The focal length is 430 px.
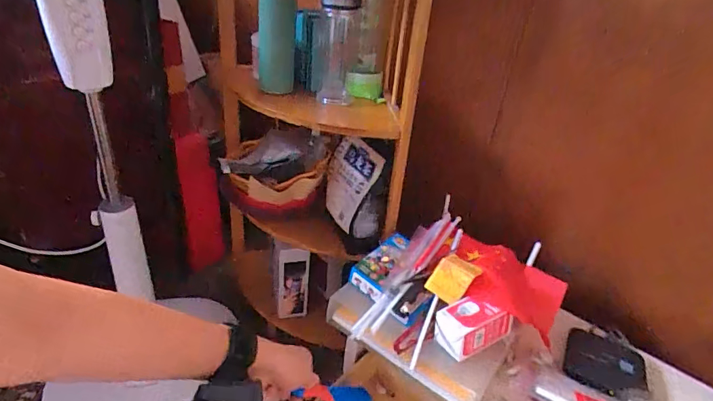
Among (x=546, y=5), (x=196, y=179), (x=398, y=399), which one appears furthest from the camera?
(x=196, y=179)

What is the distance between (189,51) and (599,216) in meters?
1.082

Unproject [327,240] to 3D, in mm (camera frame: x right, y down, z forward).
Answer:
(-58, 79, 844)

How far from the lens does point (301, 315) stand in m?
0.998

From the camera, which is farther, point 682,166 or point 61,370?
point 682,166

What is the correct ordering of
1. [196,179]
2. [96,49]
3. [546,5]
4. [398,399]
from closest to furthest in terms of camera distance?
[96,49], [546,5], [398,399], [196,179]

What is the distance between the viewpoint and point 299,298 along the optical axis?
0.995m

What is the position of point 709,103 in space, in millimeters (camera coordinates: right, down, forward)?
(606, -167, 774)

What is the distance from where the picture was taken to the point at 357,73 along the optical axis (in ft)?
2.717

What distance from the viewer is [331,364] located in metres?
0.955

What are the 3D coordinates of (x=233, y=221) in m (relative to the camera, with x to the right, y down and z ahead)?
(-0.337, 0.059, 1.162)

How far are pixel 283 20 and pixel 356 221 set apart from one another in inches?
16.05

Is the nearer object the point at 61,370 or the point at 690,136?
the point at 61,370

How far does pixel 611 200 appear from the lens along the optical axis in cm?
94.4

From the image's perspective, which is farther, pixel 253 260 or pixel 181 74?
pixel 253 260

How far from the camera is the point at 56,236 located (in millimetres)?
781

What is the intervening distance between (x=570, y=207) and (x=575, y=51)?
1.179 feet

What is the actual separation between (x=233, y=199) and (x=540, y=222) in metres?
0.695

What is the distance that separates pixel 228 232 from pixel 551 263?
32.52 inches

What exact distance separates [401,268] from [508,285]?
7.16 inches

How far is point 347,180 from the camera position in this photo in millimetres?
834

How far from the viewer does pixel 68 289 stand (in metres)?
0.364

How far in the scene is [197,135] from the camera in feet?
3.565
